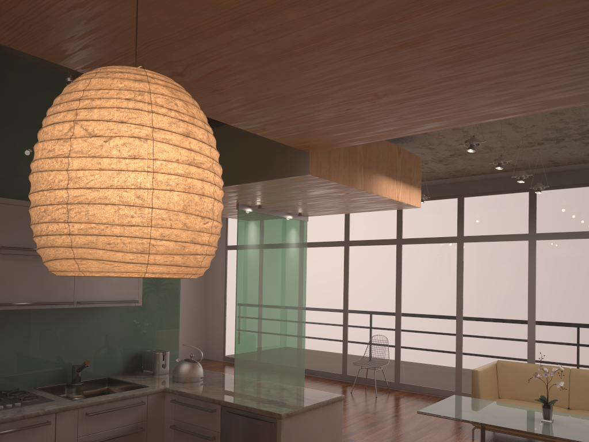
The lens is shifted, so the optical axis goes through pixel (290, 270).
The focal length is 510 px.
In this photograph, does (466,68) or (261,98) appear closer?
(466,68)

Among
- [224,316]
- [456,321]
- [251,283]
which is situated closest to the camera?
[251,283]

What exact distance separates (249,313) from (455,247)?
368 cm

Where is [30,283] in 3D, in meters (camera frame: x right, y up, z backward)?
(-1.81, -0.09, -3.52)

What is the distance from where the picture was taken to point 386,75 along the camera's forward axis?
2.53 m

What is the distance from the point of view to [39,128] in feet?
13.0

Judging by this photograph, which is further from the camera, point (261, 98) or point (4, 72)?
point (4, 72)

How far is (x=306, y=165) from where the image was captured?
13.5 feet

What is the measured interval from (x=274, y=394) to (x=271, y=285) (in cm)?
247

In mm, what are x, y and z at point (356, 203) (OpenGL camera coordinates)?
(716, 730, -5543)

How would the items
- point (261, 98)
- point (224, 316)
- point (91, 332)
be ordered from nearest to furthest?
point (261, 98) → point (91, 332) → point (224, 316)

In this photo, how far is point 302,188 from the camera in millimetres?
4711

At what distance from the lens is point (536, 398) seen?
5.86 m

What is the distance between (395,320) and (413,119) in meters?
5.57

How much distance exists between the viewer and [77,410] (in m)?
3.46

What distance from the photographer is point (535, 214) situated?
7.11 metres

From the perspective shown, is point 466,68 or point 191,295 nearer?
point 466,68

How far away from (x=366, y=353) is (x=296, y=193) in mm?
4167

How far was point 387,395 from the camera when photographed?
26.1 ft

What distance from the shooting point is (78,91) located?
994 mm

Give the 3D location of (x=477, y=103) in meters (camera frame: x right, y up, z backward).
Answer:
(1.07, 0.95, -2.90)

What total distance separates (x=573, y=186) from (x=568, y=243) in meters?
0.76

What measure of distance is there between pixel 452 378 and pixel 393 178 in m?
3.91
